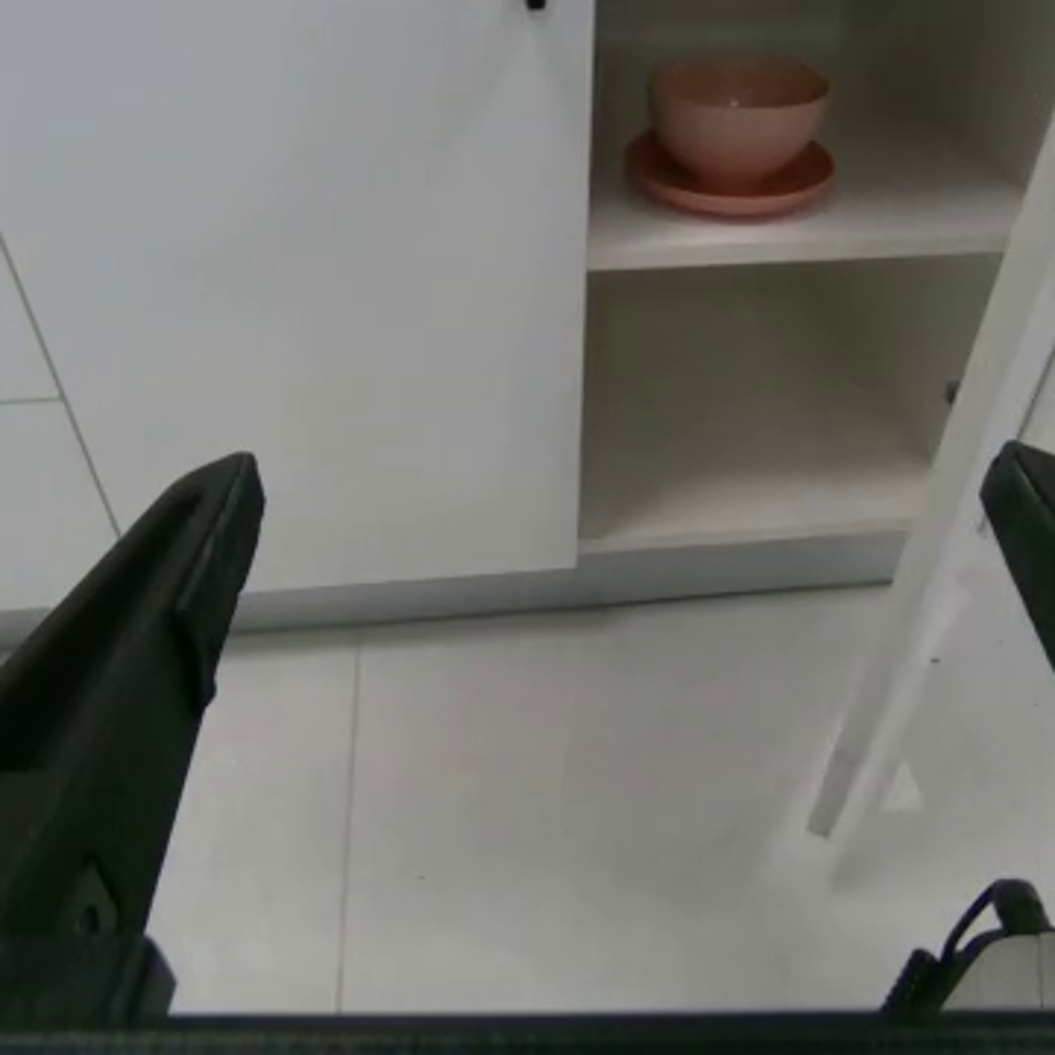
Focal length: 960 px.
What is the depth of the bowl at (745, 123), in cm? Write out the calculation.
Actual size ≈ 12.6 cm
Opposite edges: (654, 123), (819, 123)
Size in pixels = 819 − 654 = 165 px
Depth = focal length × actual size / size in pixels = 960 × 12.6 / 165 = 73.3 cm
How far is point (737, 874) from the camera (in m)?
0.78
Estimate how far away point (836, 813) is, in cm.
79.0
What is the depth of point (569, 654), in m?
0.94
